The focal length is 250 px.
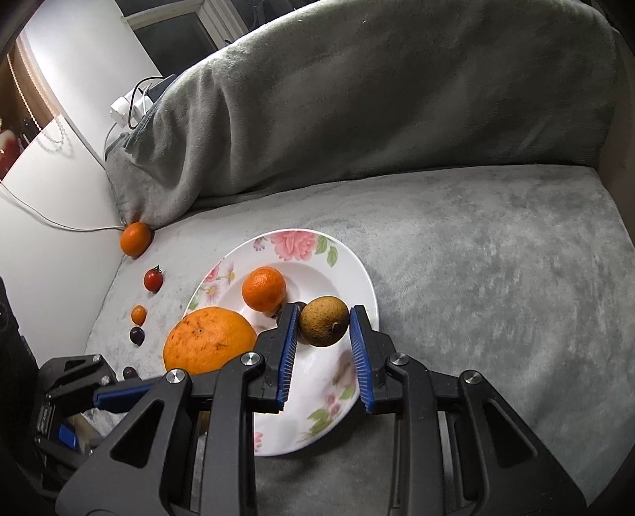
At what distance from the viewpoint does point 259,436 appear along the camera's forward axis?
0.409 ft

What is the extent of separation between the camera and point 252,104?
21.0 cm

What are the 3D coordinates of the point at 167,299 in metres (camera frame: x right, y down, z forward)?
(-0.202, 0.057, 0.288)

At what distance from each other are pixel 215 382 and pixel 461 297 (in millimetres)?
155

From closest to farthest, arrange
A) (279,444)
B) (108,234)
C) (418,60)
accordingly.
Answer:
(279,444) < (418,60) < (108,234)

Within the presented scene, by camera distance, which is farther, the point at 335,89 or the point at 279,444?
the point at 335,89

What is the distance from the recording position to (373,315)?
138 mm

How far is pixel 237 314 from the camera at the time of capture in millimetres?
170

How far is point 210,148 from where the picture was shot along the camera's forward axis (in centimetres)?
26.7

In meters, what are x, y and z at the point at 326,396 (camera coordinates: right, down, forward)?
(0.005, 0.082, 0.130)

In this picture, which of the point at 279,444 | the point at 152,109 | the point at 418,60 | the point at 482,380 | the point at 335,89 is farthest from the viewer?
the point at 152,109

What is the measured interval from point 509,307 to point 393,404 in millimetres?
121

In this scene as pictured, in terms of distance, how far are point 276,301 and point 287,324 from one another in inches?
3.50

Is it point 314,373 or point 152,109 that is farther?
point 152,109

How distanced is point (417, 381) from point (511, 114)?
0.237 m

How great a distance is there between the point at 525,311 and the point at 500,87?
0.607 ft

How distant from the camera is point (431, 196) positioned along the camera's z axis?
8.16 inches

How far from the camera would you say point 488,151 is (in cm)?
18.7

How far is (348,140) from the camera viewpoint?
234 mm

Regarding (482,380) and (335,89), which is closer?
(482,380)

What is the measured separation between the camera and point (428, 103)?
0.574ft

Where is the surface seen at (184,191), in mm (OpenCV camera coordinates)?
(-208, -102, 338)

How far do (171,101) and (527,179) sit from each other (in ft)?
1.373
